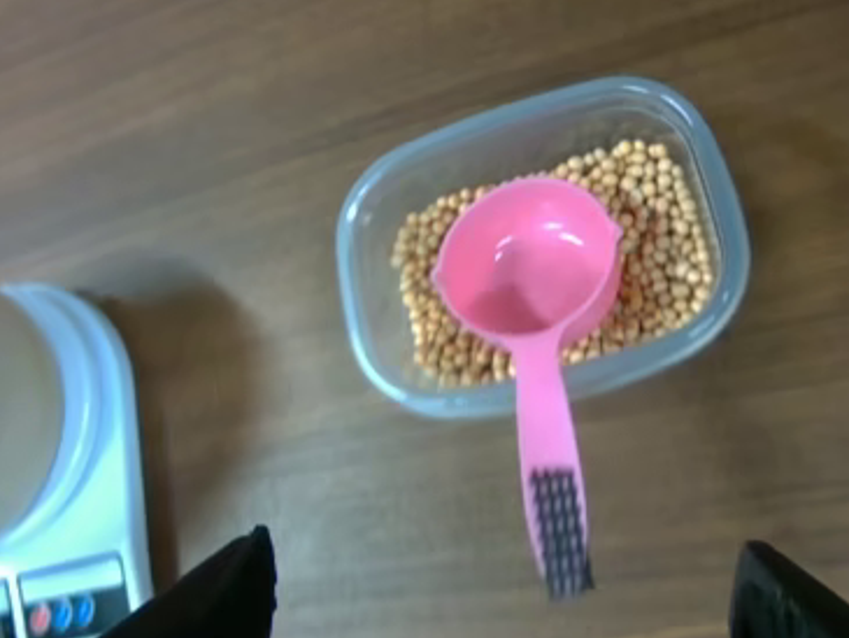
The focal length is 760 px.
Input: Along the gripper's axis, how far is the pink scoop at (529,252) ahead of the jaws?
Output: I'd say 23.4 cm.
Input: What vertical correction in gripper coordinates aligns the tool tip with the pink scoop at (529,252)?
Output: The gripper should go 4.6 cm down.
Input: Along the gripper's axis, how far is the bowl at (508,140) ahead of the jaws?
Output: I'd say 24.5 cm.
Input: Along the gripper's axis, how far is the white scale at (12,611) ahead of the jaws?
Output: I'd say 21.3 cm.
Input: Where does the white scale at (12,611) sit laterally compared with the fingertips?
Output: Best guess: 25.8 cm left.
